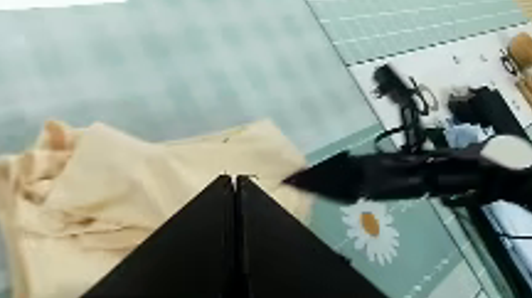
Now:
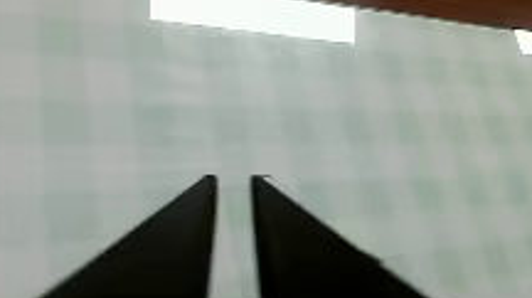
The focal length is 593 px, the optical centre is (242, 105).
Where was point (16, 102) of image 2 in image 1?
out of view
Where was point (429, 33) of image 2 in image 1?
out of view
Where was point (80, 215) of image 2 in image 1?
out of view
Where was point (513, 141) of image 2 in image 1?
[211, 48]
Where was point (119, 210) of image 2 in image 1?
out of view
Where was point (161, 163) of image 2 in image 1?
out of view
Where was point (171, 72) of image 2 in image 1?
out of view
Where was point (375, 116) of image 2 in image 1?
[65, 50]
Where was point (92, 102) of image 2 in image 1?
out of view
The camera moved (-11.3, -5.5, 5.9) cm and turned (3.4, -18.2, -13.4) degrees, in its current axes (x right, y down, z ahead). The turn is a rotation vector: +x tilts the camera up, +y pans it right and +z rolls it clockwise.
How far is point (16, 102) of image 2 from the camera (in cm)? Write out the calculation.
Match in image 1: out of view, so can't triangulate
Depth ≈ 46.5 cm
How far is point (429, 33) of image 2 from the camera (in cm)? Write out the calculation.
Match in image 1: out of view, so can't triangulate
Depth ≈ 76.9 cm
